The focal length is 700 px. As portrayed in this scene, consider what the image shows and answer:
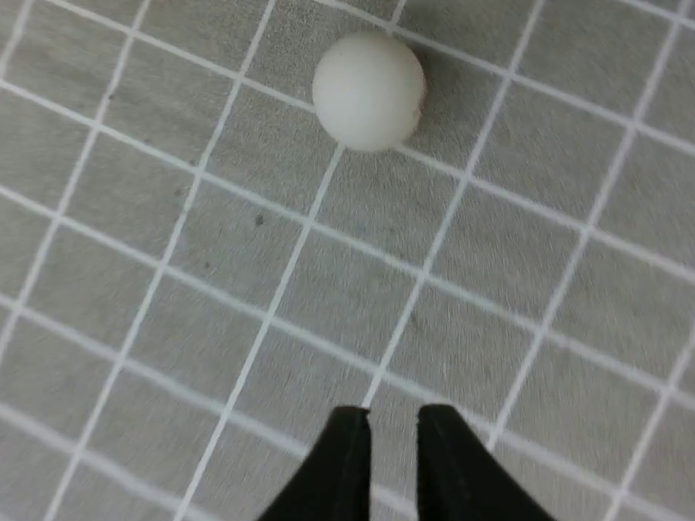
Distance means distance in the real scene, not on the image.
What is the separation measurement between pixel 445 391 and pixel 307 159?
0.106 m

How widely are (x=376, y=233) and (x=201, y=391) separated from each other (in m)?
0.094

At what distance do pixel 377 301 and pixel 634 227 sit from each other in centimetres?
10.1

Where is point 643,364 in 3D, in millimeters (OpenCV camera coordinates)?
(110, 39, 258)

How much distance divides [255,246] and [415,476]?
110 millimetres

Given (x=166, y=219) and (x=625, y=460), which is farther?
(x=166, y=219)

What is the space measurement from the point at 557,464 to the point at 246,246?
0.480 feet

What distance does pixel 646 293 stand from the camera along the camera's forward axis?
259mm

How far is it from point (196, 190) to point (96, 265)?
0.171 ft

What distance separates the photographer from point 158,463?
0.928ft

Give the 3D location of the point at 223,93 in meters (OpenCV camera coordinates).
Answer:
(-0.050, -0.068, 0.289)

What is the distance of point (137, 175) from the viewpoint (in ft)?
0.959

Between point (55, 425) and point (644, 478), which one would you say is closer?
point (644, 478)

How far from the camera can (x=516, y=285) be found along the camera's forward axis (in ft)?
0.875

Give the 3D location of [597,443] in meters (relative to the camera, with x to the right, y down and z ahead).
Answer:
(0.093, 0.068, 0.259)

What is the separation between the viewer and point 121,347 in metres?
0.288

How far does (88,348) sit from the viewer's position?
0.290m

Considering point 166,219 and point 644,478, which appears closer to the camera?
point 644,478

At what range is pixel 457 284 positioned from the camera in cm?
27.0

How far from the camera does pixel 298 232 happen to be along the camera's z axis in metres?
0.280

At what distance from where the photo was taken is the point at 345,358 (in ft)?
0.902
